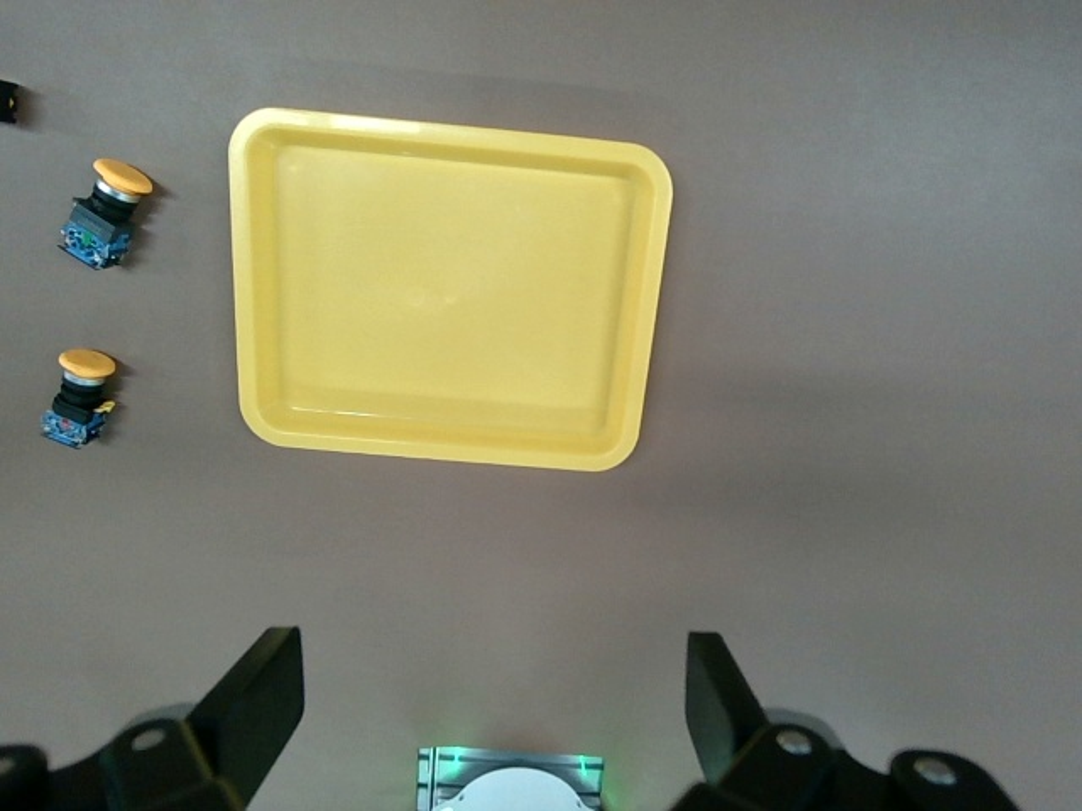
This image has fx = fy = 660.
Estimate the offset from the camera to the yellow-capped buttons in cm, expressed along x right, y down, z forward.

(-38.6, -1.1, 53.4)

